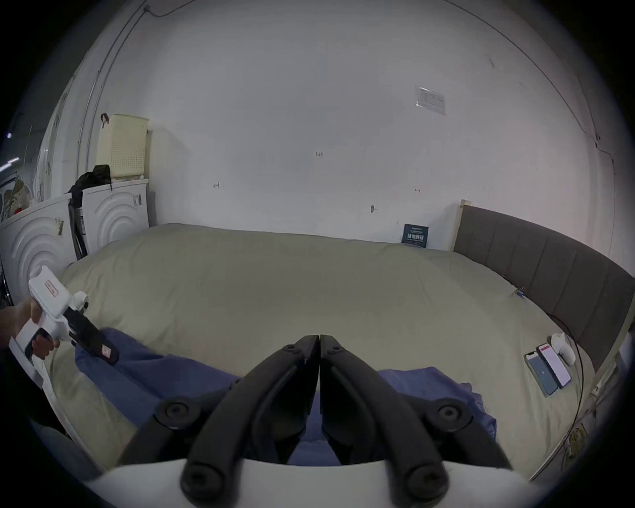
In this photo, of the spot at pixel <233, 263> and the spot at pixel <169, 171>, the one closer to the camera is the spot at pixel <233, 263>.
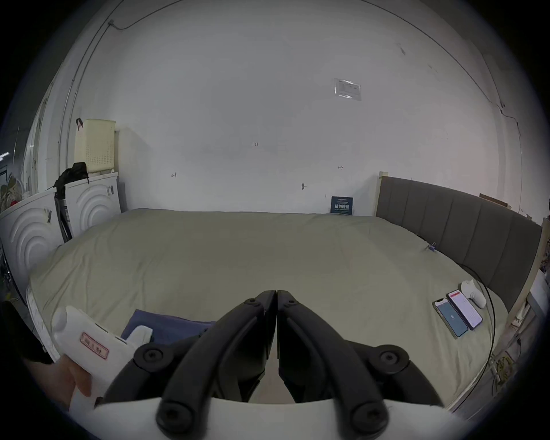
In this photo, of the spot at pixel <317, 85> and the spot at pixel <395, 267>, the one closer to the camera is the spot at pixel <395, 267>.
